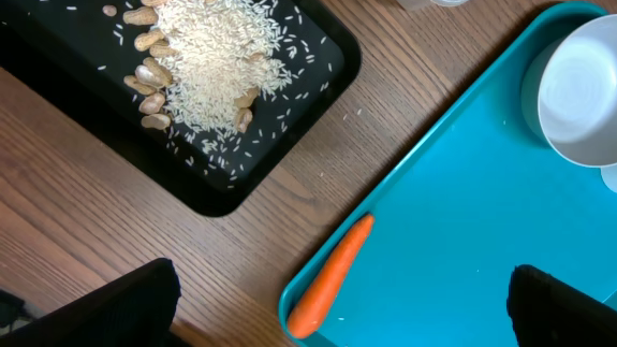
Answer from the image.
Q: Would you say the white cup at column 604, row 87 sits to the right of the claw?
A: Yep
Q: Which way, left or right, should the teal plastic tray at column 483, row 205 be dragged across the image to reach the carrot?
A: Left
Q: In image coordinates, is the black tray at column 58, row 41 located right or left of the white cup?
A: Left
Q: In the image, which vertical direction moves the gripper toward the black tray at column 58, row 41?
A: Up
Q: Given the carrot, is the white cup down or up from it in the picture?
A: Up
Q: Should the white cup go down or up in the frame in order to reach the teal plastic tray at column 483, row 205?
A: Down
